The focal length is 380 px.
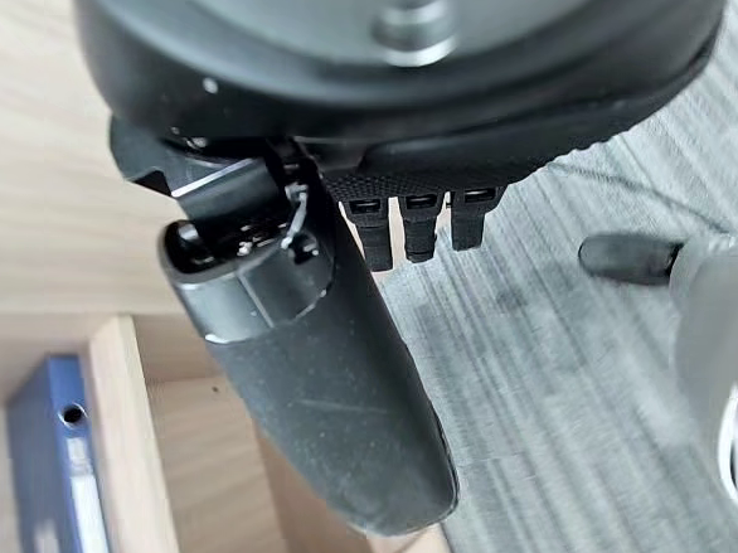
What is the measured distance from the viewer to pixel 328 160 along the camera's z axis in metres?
0.065

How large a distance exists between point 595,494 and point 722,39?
2.192 ft

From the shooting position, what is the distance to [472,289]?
678mm

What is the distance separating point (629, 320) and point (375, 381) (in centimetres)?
61.9

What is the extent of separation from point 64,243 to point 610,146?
2.260ft

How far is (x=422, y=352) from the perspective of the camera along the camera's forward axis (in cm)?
71.2

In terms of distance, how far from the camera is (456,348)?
2.237 feet

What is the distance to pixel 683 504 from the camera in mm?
500

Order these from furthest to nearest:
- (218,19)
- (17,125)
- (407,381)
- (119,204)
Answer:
(119,204) → (17,125) → (407,381) → (218,19)

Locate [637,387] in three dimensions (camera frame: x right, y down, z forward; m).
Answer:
(0.380, 0.157, 0.539)

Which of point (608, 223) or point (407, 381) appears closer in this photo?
point (407, 381)

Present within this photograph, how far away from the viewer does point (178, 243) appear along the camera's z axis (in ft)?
0.205

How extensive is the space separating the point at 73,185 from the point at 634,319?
660 mm

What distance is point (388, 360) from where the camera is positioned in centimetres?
6.3

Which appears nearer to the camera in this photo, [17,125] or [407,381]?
[407,381]

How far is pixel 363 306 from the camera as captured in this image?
6.0cm

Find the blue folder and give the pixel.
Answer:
[49,480]

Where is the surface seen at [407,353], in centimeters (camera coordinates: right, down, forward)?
(0.7, 1.4, 7.0)
